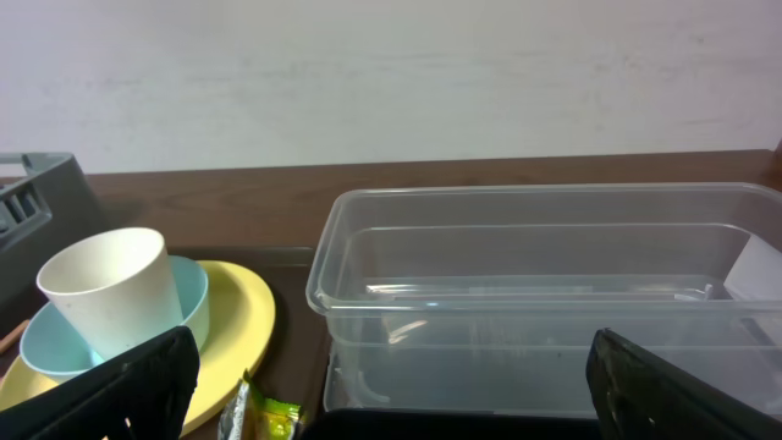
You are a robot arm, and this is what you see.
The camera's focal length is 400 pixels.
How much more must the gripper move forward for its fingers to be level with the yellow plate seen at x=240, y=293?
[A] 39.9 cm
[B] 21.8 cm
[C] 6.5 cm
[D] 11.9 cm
[B]
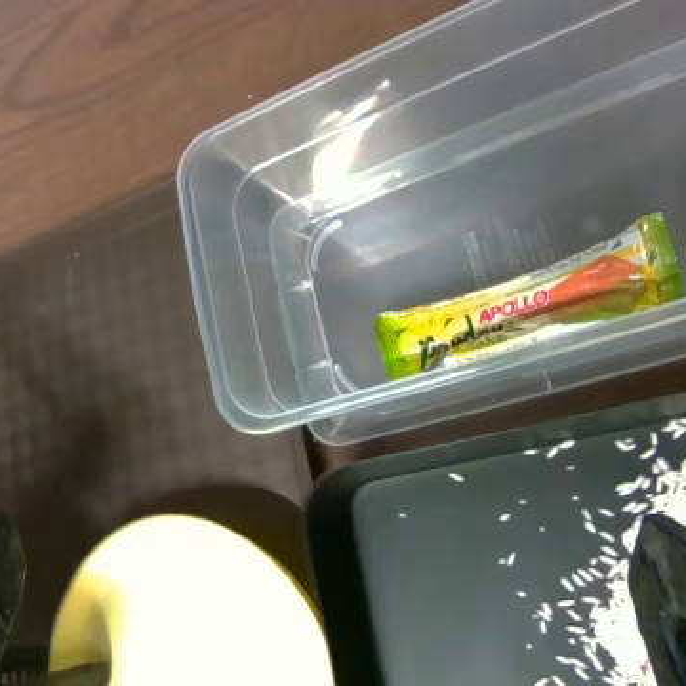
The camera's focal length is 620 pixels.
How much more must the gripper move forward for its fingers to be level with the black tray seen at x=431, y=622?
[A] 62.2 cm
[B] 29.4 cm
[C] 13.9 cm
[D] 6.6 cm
[C]
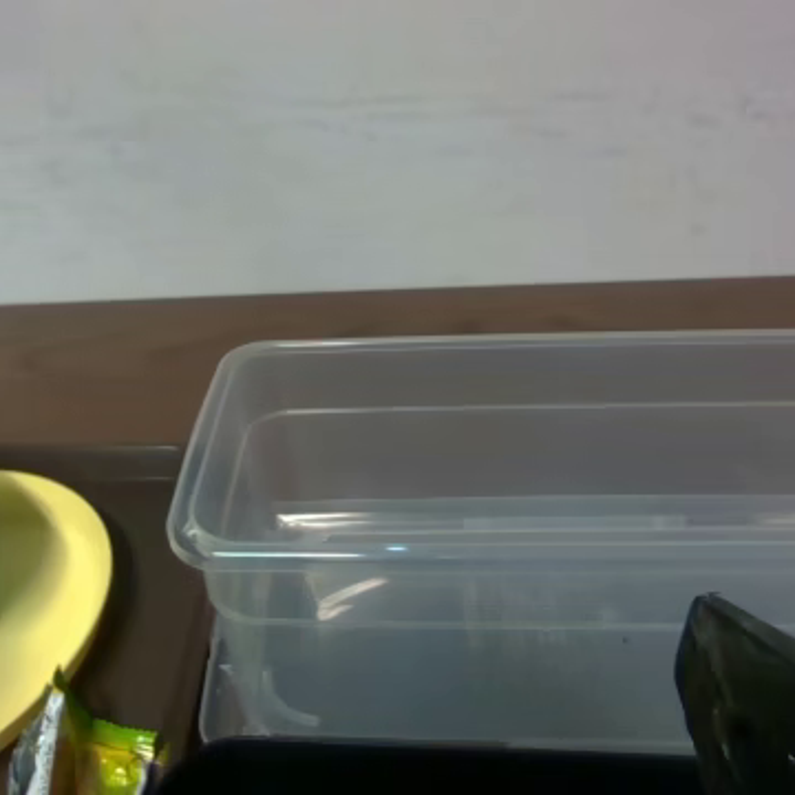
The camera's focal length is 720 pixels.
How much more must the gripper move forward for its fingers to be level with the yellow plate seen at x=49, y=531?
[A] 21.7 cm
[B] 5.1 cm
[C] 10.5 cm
[A]
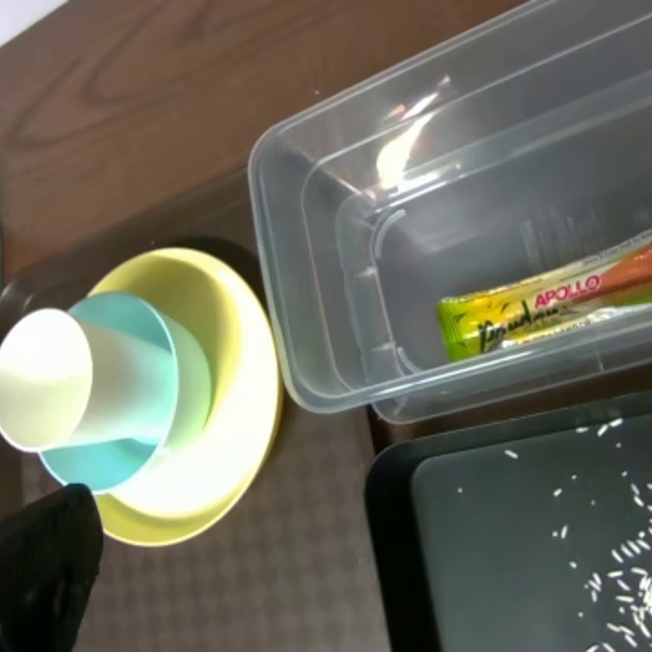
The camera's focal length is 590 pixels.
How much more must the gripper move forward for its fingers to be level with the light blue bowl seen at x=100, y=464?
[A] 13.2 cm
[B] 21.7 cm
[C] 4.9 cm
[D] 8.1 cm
[B]
